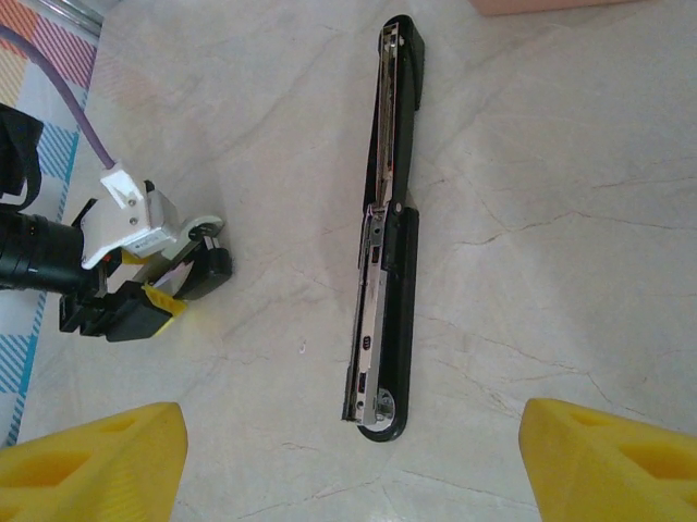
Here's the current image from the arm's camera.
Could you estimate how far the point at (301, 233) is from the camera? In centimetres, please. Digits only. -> 35.2
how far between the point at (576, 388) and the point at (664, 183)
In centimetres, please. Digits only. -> 11.2
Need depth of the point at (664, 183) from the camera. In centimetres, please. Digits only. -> 21.2
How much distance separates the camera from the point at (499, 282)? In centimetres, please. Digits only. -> 25.0
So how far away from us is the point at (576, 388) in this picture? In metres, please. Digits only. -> 0.216
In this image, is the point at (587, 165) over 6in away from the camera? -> Yes.
